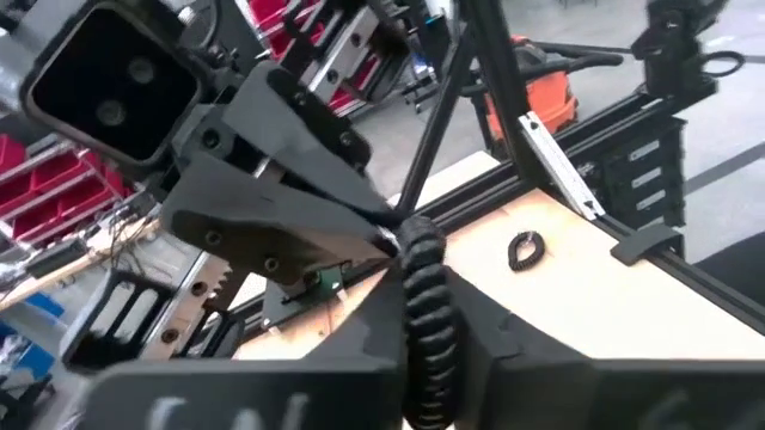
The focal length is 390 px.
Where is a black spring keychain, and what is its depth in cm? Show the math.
Location: (527, 238)
Opposite edges: (508, 251), (544, 251)
Size in pixels = 544 - 508 = 36 px
Physical size ~ 3.9 cm
Distance from the camera = focal length * physical size / size in pixels = 390 * 3.9 / 36 = 42.2 cm
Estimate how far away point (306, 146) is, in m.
0.127
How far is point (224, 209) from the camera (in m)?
0.123
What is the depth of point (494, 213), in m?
0.535
